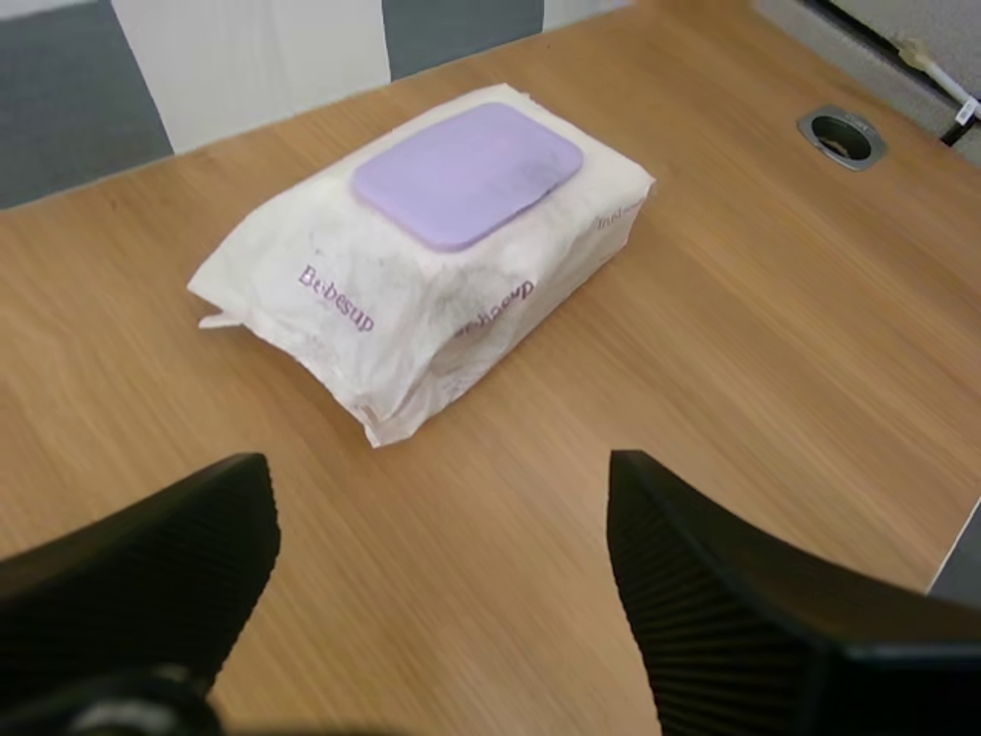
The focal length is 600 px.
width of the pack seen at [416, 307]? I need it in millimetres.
122 mm.

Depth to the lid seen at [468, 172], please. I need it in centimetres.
27.7 cm.

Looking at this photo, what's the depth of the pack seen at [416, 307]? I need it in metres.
0.250 m.

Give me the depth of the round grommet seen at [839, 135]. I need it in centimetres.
50.7 cm.

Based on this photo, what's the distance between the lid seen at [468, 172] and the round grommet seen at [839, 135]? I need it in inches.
15.7 in.

